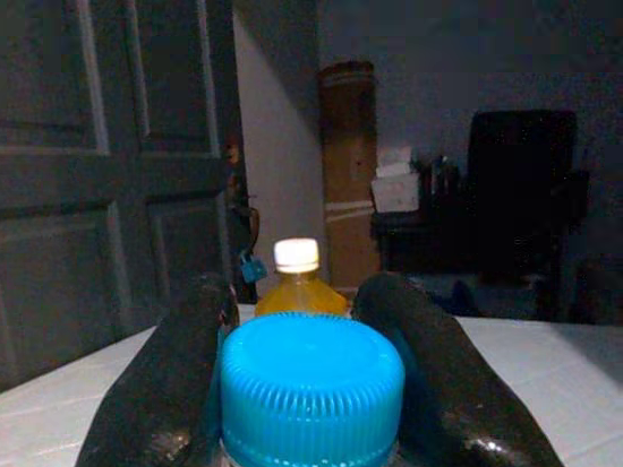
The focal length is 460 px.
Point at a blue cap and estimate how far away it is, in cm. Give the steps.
Location: (312, 396)
Endpoints: (221, 396), (399, 409)
Apparent span = √((399 − 221)² + (409 − 396)²) = 178 px
Real span ≈ 2.6 cm
Depth = focal length × real span / apparent span = 460 × 2.6 / 178 = 6.7 cm
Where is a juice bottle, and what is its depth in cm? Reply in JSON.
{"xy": [297, 277], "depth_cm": 31.1}
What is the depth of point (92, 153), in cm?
75.3
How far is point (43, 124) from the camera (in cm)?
67.0
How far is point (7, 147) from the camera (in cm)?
61.8
